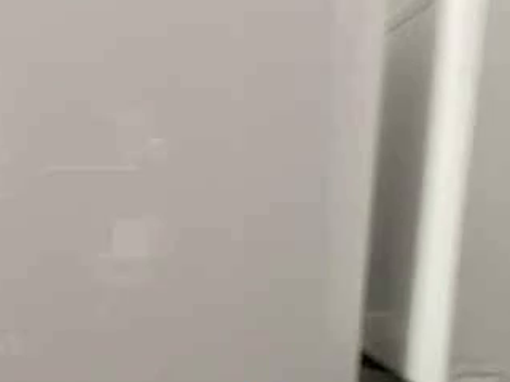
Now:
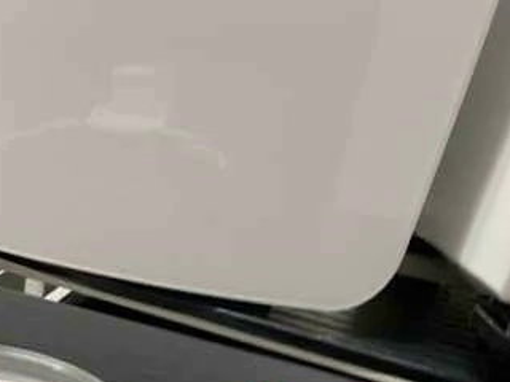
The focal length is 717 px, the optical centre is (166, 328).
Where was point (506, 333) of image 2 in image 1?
out of view
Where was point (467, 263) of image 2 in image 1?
[412, 376]
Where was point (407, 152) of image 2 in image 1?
[330, 296]
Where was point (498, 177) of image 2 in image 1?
[417, 301]
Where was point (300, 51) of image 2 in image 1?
[221, 233]
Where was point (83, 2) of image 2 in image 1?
[39, 228]
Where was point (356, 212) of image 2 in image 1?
[301, 353]
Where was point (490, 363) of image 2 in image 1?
out of view
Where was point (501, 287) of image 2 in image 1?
out of view
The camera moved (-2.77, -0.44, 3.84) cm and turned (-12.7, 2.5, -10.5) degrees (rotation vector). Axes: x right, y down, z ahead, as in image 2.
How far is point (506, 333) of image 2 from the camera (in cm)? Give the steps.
Same point in image 1: out of view, so can't triangulate
Depth ≈ 30.6 cm
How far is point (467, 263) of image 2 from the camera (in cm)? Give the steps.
Same point in image 1: (412, 376)
Lens distortion: small
Without the rotation = (412, 376) rotated by (12.7, -2.5, 10.5) degrees = (380, 258)
Shift in x = 380 - 467 = -87 px
Pixels from centre = 380 - 166 = 214 px
Depth = (focal length × move right - pixels from centre × move ahead) / shift = (717 × (-2.77) - 214 × 3.84) / (-87) = (-1986.09 - 821.76) / (-87) = -2807.85 / (-87) = 32.3 cm
